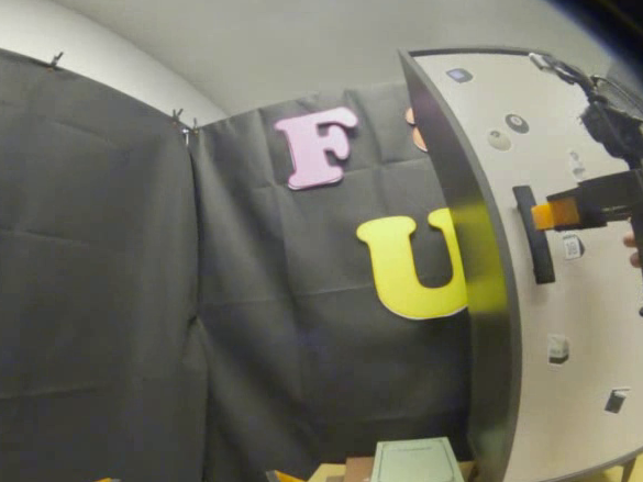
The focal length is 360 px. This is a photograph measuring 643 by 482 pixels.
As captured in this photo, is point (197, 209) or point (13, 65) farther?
point (197, 209)

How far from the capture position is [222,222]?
1.160 meters

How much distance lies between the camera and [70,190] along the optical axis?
716mm

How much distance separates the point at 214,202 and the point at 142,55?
184.6cm

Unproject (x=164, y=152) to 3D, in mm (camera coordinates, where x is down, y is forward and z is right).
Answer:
(-401, 1189, -552)

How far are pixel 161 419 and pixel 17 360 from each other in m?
0.448

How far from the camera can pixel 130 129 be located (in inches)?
41.03

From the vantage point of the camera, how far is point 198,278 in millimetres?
1109

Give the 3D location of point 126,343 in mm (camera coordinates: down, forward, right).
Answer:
(281, 725, -469)

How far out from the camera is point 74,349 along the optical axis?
57.4 centimetres

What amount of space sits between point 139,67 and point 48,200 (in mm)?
1859

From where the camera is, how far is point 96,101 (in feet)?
3.012

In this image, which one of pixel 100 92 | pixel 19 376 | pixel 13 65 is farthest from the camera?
pixel 100 92

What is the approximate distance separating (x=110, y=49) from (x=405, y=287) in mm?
2248

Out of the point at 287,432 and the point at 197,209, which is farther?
the point at 197,209

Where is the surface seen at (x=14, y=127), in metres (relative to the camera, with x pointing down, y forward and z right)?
(-0.380, 0.588, -0.697)

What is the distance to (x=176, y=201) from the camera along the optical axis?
1144mm

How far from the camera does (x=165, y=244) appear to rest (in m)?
1.004

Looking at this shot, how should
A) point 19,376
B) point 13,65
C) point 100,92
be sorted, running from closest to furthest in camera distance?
point 19,376, point 13,65, point 100,92

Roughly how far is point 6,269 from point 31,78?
696 millimetres

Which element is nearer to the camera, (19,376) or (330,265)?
(19,376)

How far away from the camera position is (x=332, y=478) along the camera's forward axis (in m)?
0.690

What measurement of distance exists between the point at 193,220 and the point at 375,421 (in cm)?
95.8
